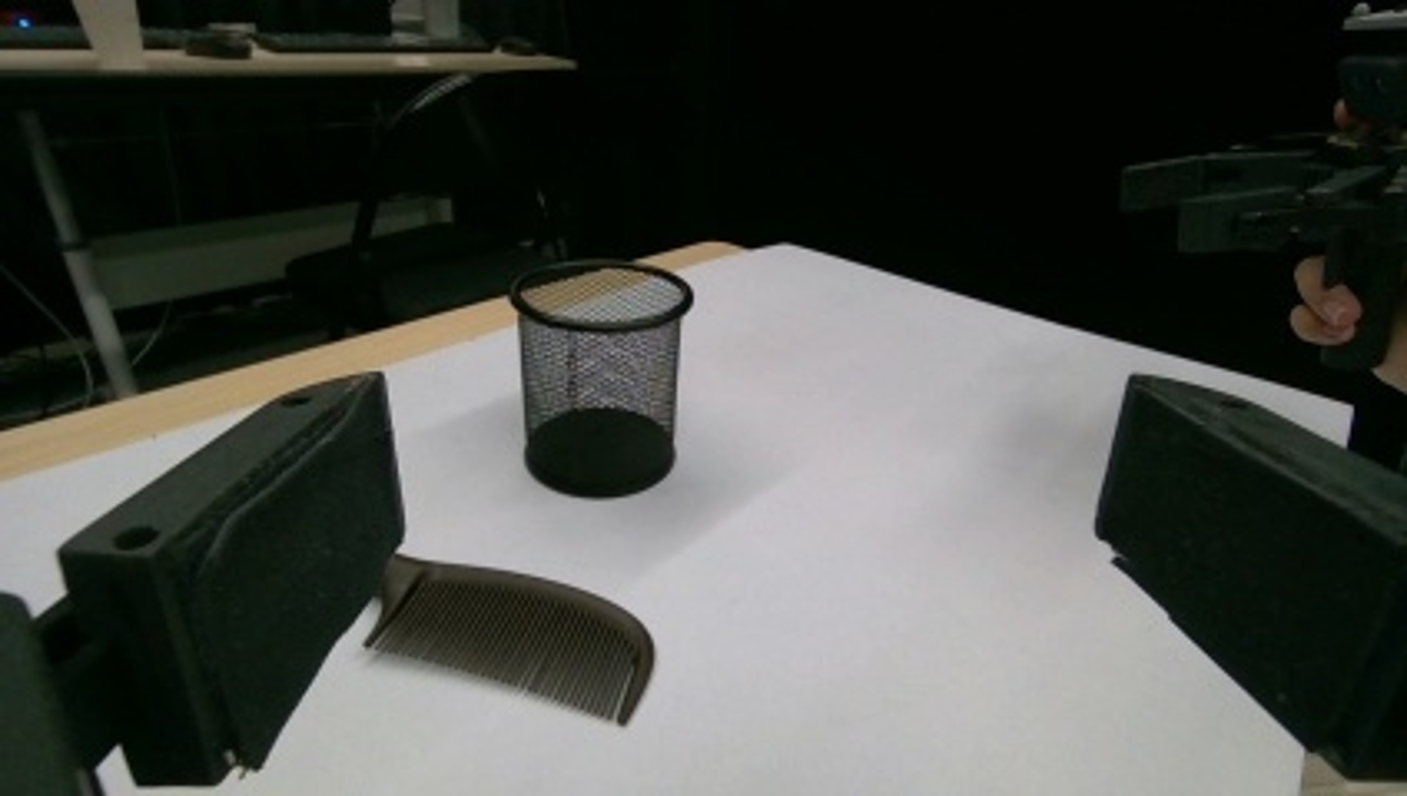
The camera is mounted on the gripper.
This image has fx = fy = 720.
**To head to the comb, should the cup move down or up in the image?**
Down

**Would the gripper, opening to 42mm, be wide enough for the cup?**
No

